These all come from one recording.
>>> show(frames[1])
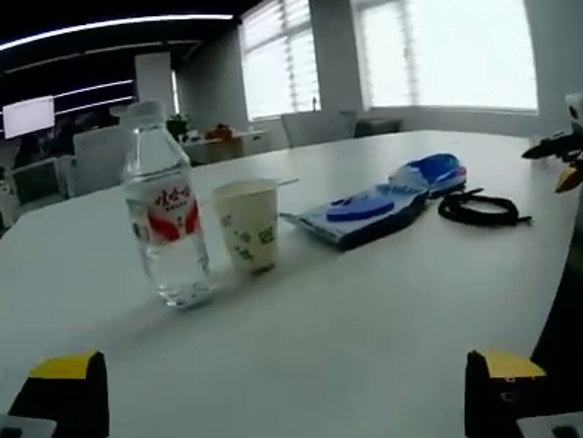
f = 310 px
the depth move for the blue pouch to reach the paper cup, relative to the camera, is closer
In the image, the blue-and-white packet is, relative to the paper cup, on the right.
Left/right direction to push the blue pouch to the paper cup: left.
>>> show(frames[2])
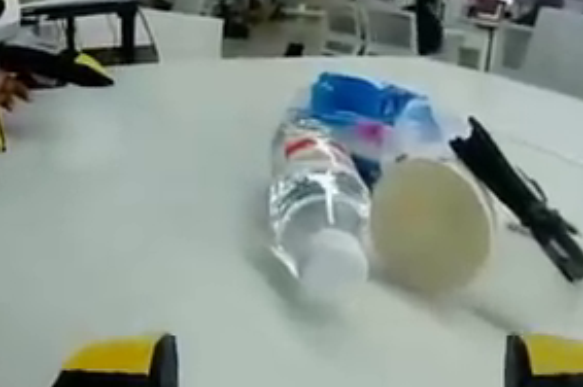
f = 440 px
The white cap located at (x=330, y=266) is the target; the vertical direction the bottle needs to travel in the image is down.
